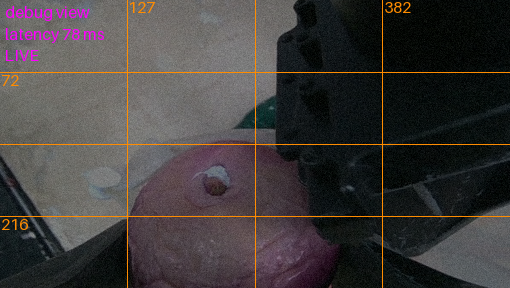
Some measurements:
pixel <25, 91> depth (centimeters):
35.5
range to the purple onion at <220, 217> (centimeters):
10.8
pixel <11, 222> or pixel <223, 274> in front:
pixel <223, 274>
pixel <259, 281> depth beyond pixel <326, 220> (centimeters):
3.5
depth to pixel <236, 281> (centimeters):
9.9
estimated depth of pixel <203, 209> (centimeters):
11.0
